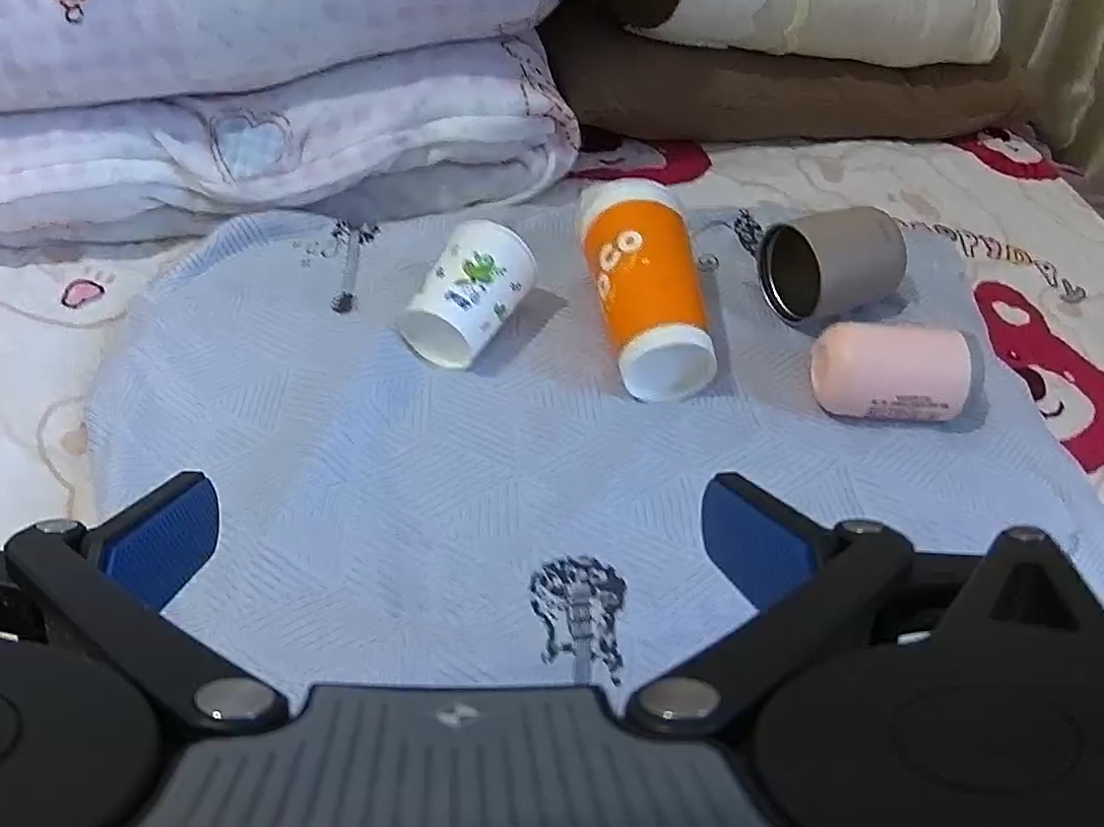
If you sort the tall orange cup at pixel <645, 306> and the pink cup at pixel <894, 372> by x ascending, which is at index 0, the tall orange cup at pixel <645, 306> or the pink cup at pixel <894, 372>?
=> the tall orange cup
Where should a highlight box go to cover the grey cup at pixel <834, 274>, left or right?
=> right
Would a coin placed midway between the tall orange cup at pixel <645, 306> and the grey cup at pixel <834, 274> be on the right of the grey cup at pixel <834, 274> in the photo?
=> no
